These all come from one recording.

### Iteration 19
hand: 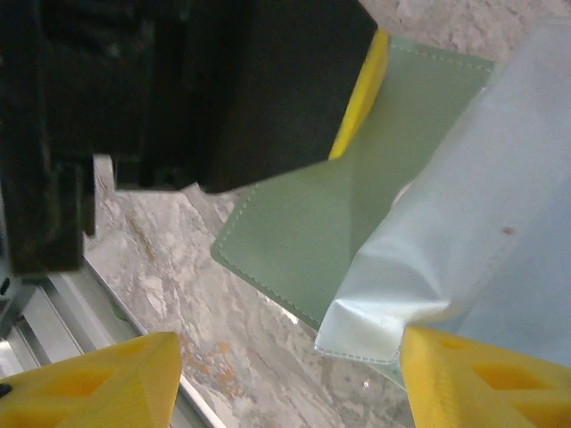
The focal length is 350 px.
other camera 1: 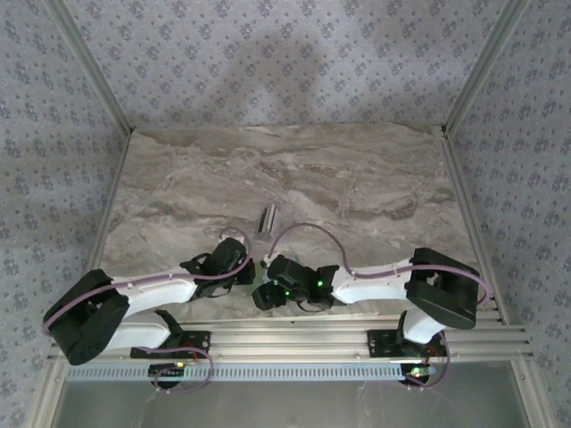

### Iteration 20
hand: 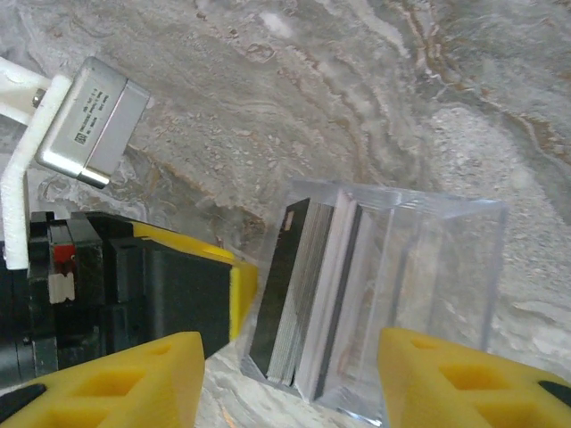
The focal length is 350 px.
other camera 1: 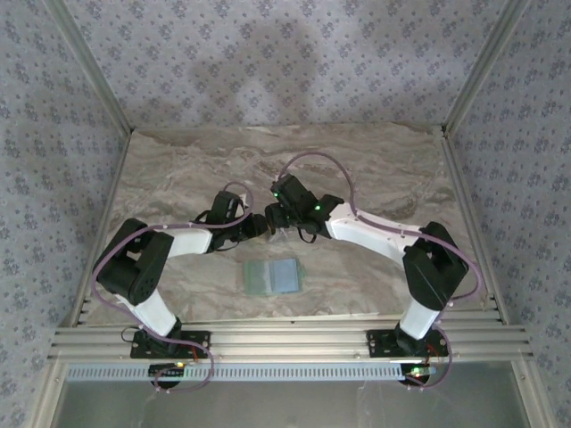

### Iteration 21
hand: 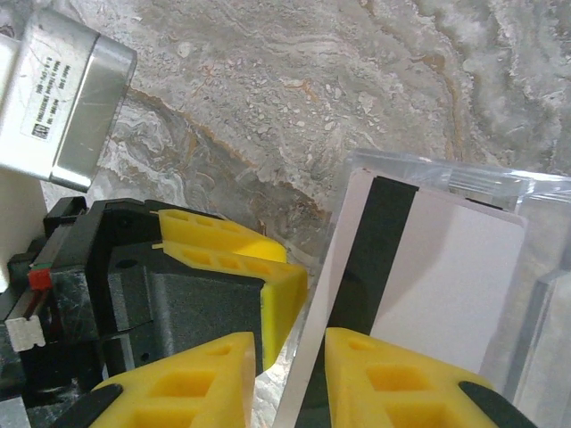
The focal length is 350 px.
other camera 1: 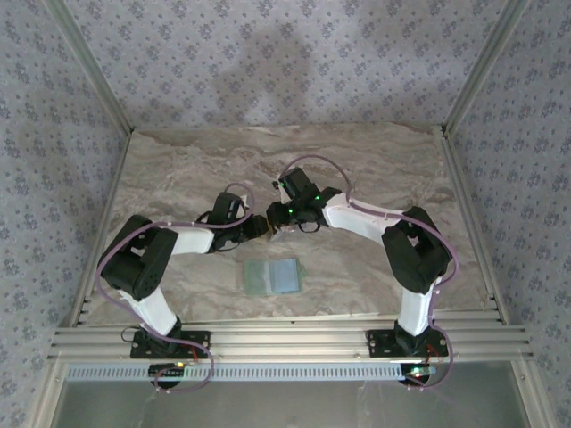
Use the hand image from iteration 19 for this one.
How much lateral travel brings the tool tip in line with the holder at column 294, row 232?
0.2 centimetres to the right
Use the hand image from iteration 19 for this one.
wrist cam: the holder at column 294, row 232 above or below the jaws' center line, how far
0.8 centimetres up
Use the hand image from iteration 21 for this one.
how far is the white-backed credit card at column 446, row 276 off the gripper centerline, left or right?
4.2 centimetres to the right
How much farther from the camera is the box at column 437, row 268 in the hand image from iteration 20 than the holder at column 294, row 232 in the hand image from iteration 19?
7.0 centimetres
